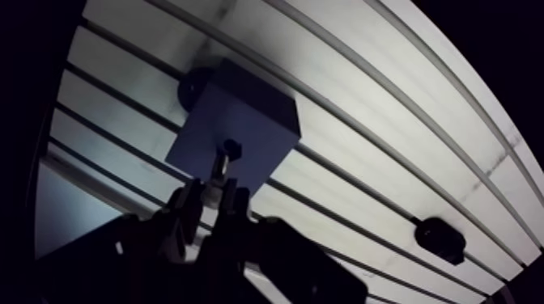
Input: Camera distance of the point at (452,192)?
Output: Approximately 12.9 in.
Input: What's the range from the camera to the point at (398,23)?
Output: Approximately 9.4 in.
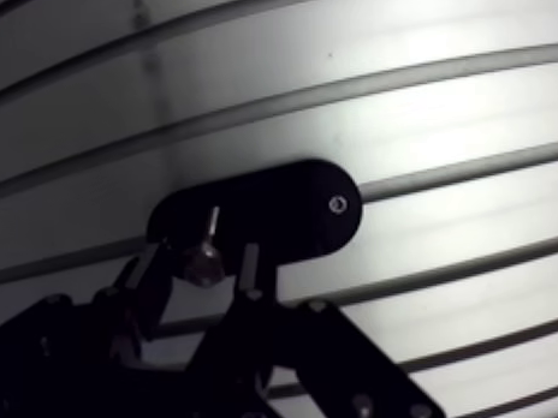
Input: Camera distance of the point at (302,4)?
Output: Approximately 7.8 in.
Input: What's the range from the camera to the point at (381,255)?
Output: Approximately 8.7 in.
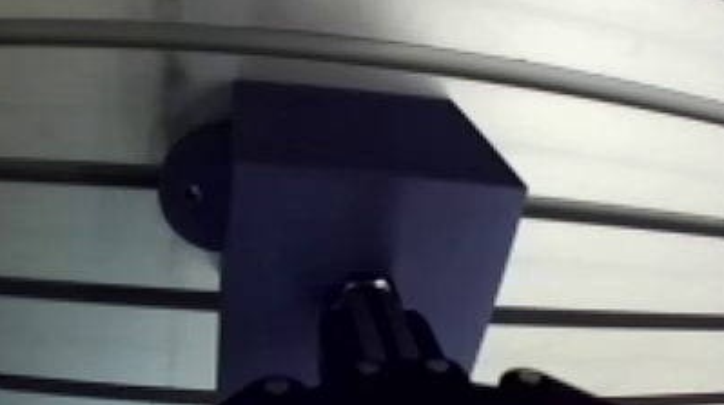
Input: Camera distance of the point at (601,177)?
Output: Approximately 10.3 in.
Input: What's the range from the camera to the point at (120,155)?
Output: Approximately 8.9 in.
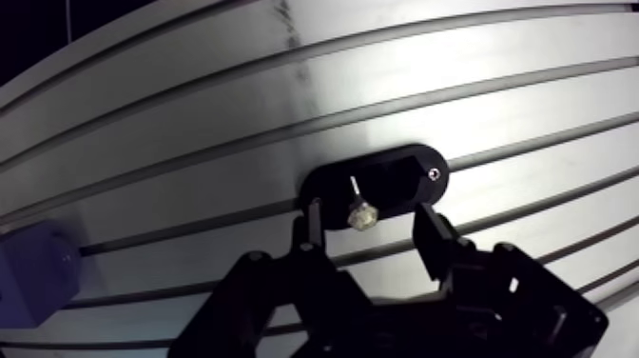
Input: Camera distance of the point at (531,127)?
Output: Approximately 9.3 in.
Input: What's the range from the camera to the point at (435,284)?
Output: Approximately 10.4 in.
